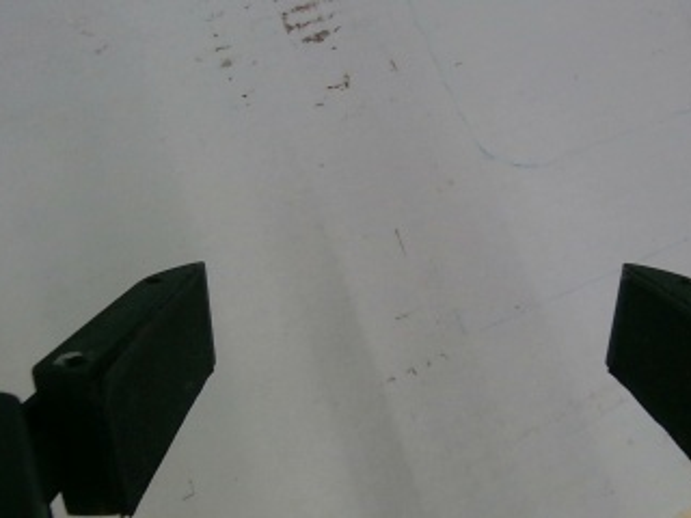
Prompt: I need to know if the spot at pixel (463, 303) is closer than 40 cm to the camera.
Response: Yep.

Prompt: What is the depth value of the spot at pixel (394, 454)? I need it in centimeters.
Response: 22.5

Prompt: camera to the spot at pixel (430, 465) distance pls
I need it in centimeters.
Response: 22.5

Prompt: The spot at pixel (208, 234) or the spot at pixel (191, 367), which one's closer?
Response: spot at pixel (191, 367)

Prompt: Camera-to-spot at pixel (236, 121) range? I need it in centimeters.
Response: 25.9

Prompt: How far into the scene is the spot at pixel (687, 484), counting from the camera? I need it in centimeters.
Response: 23.0

